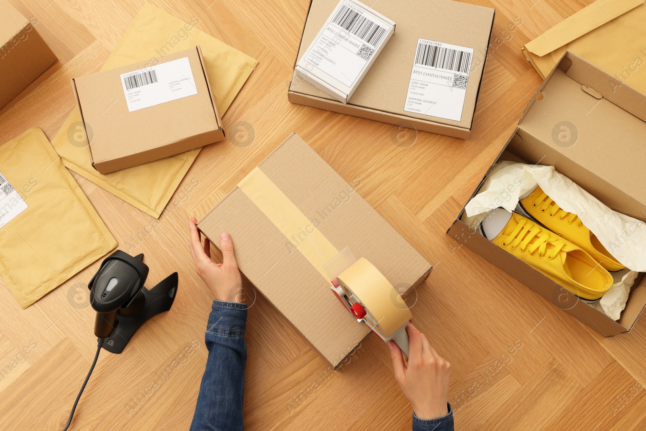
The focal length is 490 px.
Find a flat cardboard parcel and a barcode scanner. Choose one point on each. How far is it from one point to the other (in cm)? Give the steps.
Flat cardboard parcel: at (292, 265), depth ≈ 82.8 cm
Barcode scanner: at (125, 298), depth ≈ 78.7 cm
Difference across the image ≈ 26.9 cm
Depth difference = 82.8 - 78.7 = 4.1 cm
Total distance = sqrt(difference across the image^2 + depth difference^2) = sqrt(26.9^2 + 4.1^2) = 27.2 cm
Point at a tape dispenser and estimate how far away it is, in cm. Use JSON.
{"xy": [370, 297], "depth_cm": 72.4}
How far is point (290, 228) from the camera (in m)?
0.836
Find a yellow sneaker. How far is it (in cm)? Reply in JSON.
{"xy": [548, 253], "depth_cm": 90.1}
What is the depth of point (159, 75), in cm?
94.5
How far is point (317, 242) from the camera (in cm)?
82.9
